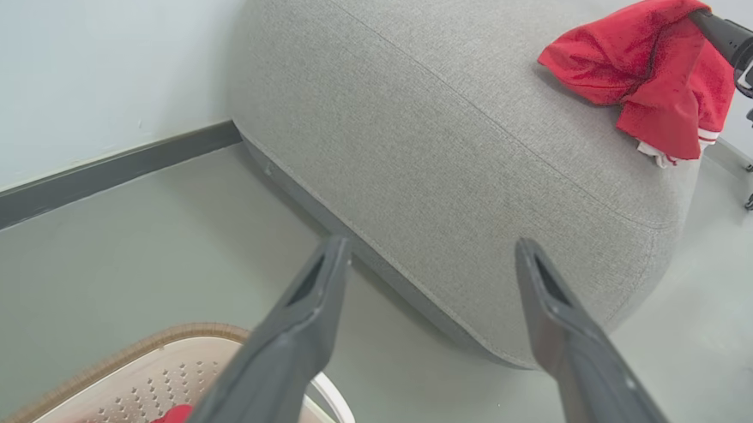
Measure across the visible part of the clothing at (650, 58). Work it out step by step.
Physical span ≈ 15.4 cm
Edges: (604, 18), (724, 122)
Apparent span = √((724 − 604)² + (122 − 18)²) = 159 px
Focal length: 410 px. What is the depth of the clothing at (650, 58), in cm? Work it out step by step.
Depth = focal length × physical span ÷ apparent span = 410 × 15.4 ÷ 159 = 39.7 cm
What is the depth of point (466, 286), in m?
0.456
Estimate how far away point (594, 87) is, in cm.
40.1
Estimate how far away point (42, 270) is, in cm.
44.5
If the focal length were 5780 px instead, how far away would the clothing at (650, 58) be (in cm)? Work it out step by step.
Depth = focal length × physical span ÷ apparent span = 5780 × 15.4 ÷ 159 = 559.8 cm
